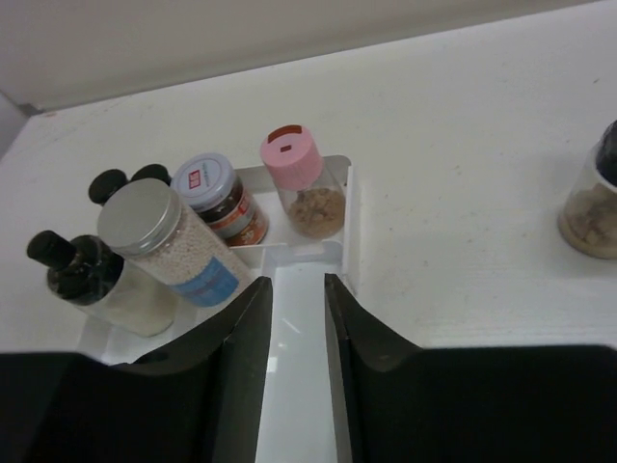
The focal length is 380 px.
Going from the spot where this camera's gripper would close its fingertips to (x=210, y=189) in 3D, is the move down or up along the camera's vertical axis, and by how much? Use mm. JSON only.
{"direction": "up", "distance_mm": 59}

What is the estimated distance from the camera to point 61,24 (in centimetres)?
59.1

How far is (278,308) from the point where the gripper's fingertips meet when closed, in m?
0.22

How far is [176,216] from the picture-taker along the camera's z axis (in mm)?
258

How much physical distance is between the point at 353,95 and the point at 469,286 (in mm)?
293

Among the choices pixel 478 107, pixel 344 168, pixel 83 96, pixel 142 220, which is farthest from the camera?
pixel 83 96

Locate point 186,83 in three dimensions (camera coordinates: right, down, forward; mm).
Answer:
(-216, -265, 660)

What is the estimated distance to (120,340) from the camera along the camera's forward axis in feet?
1.29

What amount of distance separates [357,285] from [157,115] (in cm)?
45.2

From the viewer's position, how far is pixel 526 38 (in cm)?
45.8

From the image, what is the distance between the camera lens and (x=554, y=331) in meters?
0.29

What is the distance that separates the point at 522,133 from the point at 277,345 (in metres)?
0.33

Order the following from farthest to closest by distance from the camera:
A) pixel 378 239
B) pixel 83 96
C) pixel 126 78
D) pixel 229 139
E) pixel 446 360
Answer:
pixel 83 96 → pixel 126 78 → pixel 229 139 → pixel 378 239 → pixel 446 360

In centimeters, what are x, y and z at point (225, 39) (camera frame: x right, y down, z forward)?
(-13.3, -30.6, 58.8)

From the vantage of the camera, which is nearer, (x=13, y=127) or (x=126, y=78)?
(x=126, y=78)

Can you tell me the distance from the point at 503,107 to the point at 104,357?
0.50 meters

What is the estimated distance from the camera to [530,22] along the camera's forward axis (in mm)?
469

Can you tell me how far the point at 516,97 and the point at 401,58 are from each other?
0.16 m

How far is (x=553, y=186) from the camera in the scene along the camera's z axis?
1.140 feet

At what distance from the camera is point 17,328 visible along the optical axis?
17.60 inches

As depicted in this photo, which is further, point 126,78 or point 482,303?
point 126,78

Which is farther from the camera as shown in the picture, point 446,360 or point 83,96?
point 83,96

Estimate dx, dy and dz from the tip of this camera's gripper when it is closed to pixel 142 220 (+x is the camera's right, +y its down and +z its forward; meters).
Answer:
(-0.107, -0.029, 0.103)

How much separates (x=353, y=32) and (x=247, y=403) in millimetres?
581

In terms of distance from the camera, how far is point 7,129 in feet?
2.48

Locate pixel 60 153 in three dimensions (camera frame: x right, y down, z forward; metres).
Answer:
(-0.418, -0.136, 0.628)

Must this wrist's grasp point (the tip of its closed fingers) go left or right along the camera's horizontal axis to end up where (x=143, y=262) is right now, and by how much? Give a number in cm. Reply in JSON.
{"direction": "left", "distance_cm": 11.2}
